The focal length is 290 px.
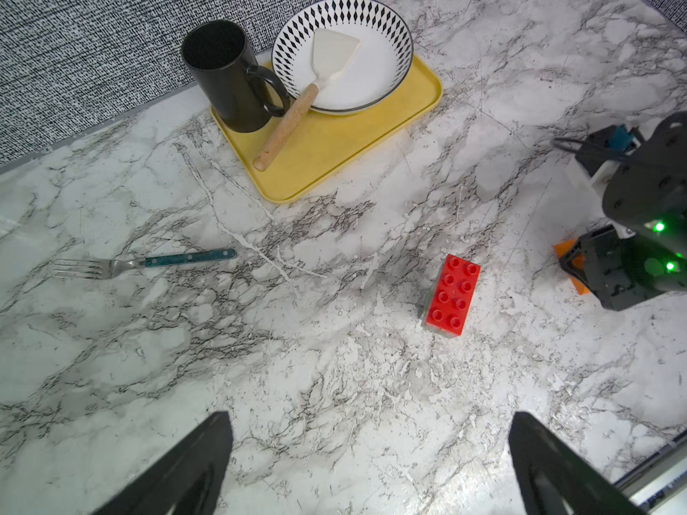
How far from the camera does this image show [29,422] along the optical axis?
348 mm

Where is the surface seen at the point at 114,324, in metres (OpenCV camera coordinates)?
(-0.276, 0.076, 0.372)

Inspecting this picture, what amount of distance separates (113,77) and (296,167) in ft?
1.03

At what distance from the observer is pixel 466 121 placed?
401mm

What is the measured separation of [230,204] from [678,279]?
17.97 inches

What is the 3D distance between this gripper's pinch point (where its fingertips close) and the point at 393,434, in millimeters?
245

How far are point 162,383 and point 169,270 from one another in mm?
127

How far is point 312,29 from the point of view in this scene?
0.46m

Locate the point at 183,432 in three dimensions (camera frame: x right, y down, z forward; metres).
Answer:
(-0.173, 0.179, 0.326)

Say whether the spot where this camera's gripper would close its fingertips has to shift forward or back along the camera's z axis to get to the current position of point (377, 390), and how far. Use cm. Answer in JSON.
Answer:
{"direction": "forward", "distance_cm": 22.0}

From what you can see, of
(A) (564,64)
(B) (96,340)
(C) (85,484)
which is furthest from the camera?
(A) (564,64)

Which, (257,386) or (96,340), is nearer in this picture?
(257,386)

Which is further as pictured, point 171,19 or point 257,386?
point 171,19

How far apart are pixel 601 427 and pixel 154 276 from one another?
538mm

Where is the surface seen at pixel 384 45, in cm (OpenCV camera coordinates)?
(6.4, -30.1, 43.9)

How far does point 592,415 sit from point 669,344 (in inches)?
4.72

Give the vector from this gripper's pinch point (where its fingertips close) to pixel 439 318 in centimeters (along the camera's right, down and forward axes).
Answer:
(7.4, -0.3, 14.4)

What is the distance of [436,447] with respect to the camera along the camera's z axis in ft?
0.96

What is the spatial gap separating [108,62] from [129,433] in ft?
1.54

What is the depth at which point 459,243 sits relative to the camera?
35.1 centimetres

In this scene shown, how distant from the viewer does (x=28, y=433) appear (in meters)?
0.34

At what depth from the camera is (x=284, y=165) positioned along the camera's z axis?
1.342 ft

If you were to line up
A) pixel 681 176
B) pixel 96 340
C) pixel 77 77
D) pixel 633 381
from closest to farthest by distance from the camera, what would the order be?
1. pixel 681 176
2. pixel 633 381
3. pixel 96 340
4. pixel 77 77

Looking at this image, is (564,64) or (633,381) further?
(564,64)

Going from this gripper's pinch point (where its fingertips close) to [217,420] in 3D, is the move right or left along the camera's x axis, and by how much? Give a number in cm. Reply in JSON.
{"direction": "left", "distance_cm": 4.6}

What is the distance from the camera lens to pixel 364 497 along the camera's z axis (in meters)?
0.29

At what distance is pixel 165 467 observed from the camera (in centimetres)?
7.1
